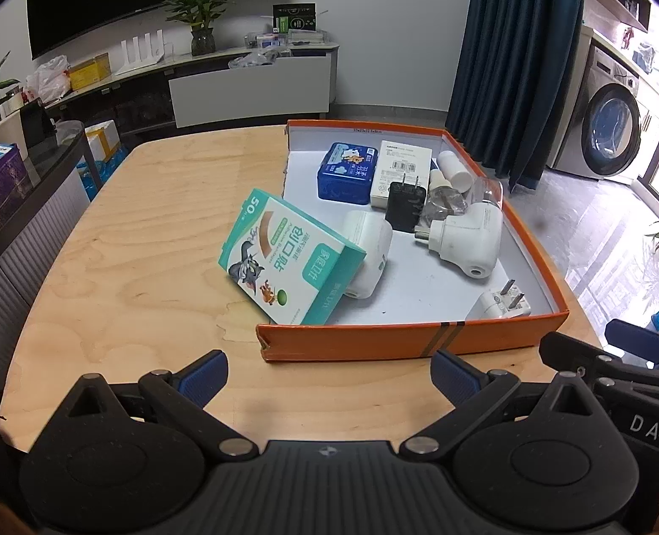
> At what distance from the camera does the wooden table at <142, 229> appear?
Roughly 31.0 cm.
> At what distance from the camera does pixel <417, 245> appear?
Roughly 29.8 cm.
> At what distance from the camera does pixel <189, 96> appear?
Roughly 96.2 cm.
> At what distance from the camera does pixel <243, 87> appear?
Roughly 99.1 cm.
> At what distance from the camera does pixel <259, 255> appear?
Roughly 22.2 cm.
